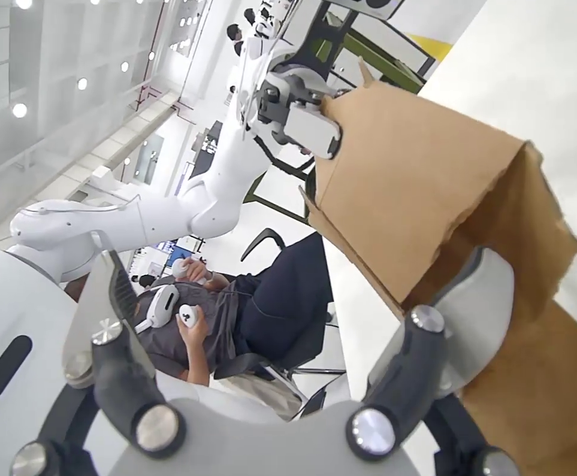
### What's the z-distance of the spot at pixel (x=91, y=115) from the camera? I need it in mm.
5387 mm.

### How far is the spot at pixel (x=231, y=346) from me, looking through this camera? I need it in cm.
92.1 cm.

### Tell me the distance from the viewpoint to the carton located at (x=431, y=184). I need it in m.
0.106 m.

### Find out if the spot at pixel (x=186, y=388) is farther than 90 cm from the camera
No.

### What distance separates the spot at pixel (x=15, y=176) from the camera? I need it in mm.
4166 mm.

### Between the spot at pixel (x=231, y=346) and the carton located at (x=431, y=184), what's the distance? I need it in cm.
93.1 cm.

